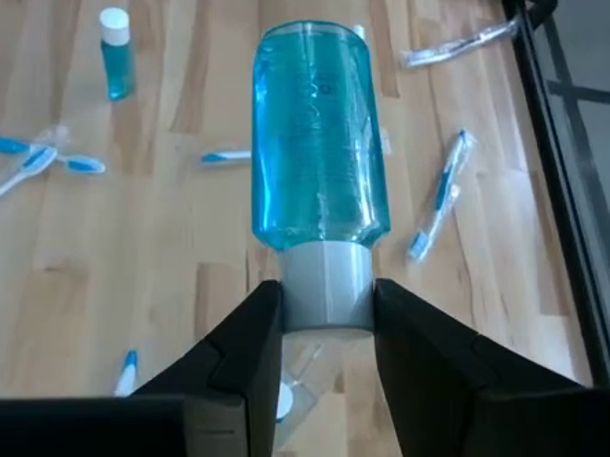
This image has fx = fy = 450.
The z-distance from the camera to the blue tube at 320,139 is 11.3 cm.
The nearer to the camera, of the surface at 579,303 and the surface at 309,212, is the surface at 309,212.
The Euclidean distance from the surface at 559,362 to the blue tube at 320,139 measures 46.3 cm.
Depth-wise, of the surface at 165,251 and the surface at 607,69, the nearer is the surface at 165,251.
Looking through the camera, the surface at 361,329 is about 10.0 cm away.
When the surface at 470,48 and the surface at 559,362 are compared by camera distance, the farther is the surface at 470,48.
